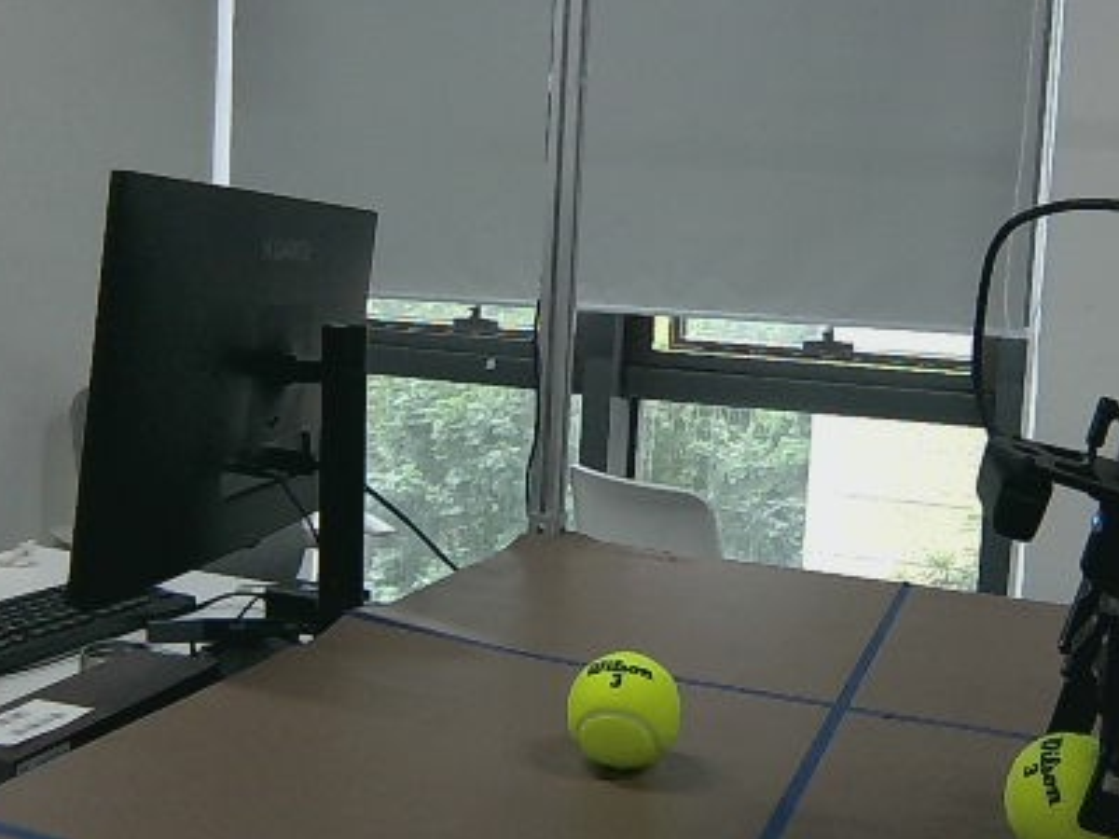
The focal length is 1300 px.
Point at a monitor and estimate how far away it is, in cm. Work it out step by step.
Pixel: (225, 398)
Edges: (218, 556), (253, 192)
Apparent size = sqrt((253 - 218)^2 + (556 - 192)^2) = 366 px
True size ≈ 31.1 cm
Distance = focal length * true size / apparent size = 1300 * 31.1 / 366 = 110.5 cm
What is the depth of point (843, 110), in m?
2.492
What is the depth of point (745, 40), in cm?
253.2
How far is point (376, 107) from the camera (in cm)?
274.9
